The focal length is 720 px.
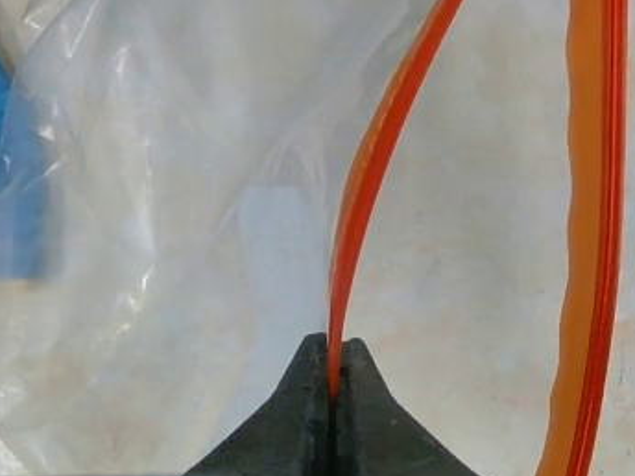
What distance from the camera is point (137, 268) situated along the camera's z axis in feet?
1.121

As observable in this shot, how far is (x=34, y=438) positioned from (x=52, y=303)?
0.211ft

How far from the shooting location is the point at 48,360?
1.112ft

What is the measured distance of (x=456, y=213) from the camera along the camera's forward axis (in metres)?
0.348

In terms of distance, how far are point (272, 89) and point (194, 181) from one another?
0.057 meters

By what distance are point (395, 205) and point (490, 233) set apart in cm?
4.8

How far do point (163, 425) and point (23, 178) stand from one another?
13.1 cm

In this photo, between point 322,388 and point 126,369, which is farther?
point 126,369

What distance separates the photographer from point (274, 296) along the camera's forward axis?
34.2 cm

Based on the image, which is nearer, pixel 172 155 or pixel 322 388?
pixel 322 388

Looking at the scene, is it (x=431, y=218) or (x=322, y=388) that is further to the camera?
(x=431, y=218)

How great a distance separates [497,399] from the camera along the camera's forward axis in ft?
1.132

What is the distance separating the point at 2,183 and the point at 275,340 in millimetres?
142

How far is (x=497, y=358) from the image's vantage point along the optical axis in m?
0.346

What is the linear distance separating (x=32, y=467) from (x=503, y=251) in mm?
246

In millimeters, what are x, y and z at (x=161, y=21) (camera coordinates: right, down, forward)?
(-73, -102, 344)

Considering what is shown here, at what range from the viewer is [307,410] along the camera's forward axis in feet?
0.336

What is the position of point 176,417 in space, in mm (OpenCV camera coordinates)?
(-67, 85, 340)

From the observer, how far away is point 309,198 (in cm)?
34.4

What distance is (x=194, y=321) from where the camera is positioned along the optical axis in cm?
34.2

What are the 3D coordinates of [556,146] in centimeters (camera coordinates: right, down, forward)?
(11.7, -4.4, 35.1)
